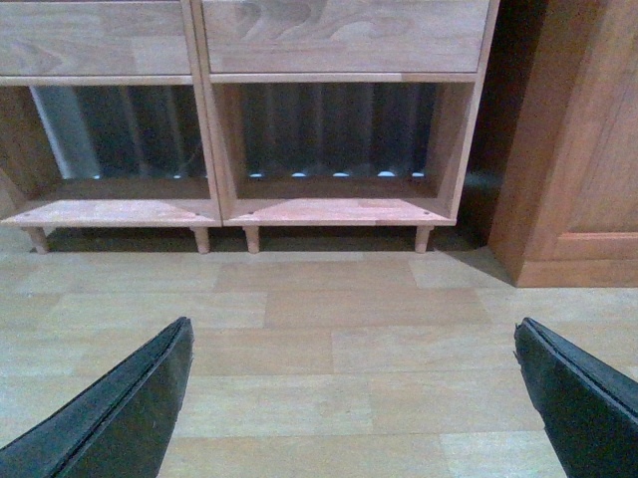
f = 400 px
How far is the tall wooden cabinet located at (578,149) from me, looking through this camera, in millimetres? Reply in plain English. -> Maybe 796 millimetres.
Distance of the spot at pixel (463,398) from camera < 400 millimetres? -> No
Q: distance between the spot at pixel (463,398) and the tall wooden cabinet located at (578,149), in millimetres? Reply in plain English. -> Looks like 547 millimetres.
If I'm looking through this camera, how far away is the spot at pixel (163,119), in millimetres? Reply in plain English. -> Approximately 1133 millimetres.
